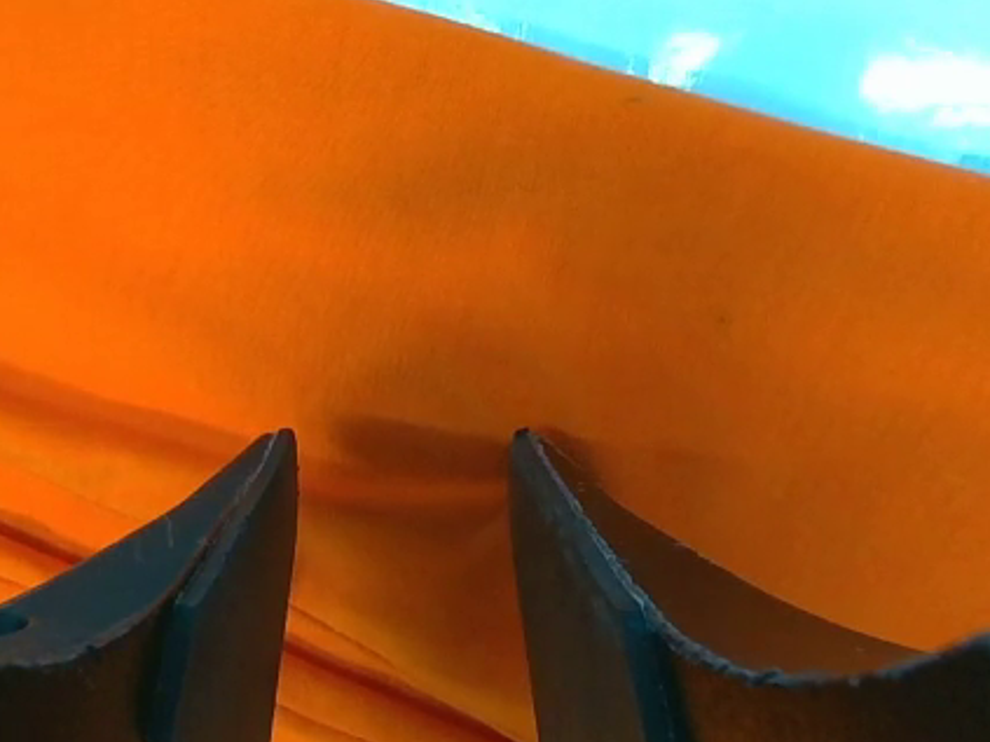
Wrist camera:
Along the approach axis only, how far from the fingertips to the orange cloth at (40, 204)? About 1.8 in.
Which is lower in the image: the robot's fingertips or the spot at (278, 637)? The spot at (278, 637).
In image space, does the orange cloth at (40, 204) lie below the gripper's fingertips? No.
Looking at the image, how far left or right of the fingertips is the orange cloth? 2.6 in left.
